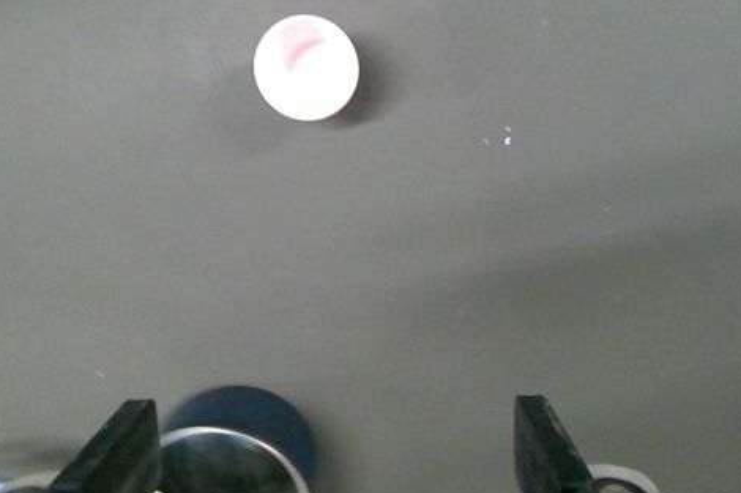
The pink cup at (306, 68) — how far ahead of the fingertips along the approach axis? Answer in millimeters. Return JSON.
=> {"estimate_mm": 332}
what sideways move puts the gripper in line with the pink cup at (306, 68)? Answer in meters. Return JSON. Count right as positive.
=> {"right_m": -0.046}
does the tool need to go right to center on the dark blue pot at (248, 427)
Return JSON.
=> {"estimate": false}
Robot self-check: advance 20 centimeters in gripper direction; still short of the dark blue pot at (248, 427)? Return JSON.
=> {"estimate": true}
